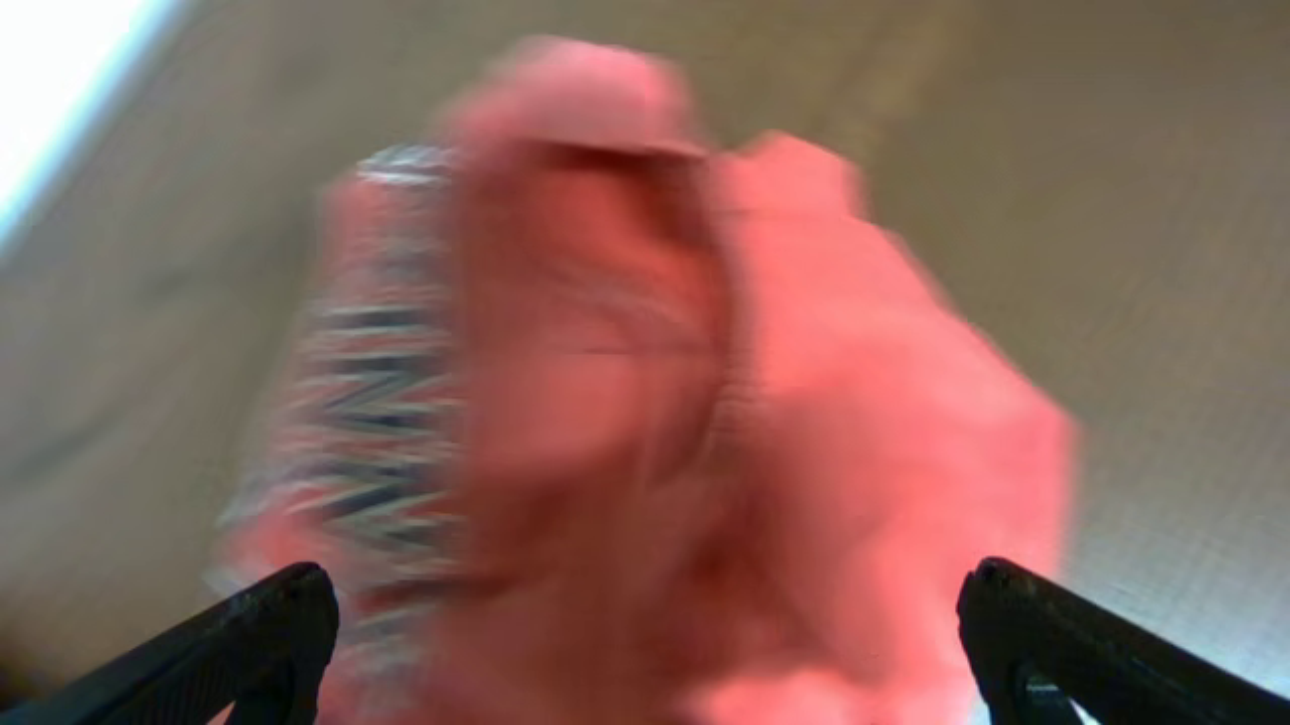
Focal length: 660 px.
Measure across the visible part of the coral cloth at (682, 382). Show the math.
Physical size ≈ 26.3 cm
Edge pixels: (285, 382), (1028, 382)
Size in pixels = 1028 - 285 = 743 px
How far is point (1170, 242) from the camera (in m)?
0.192
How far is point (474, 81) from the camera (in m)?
0.271
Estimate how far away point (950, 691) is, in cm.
16.0
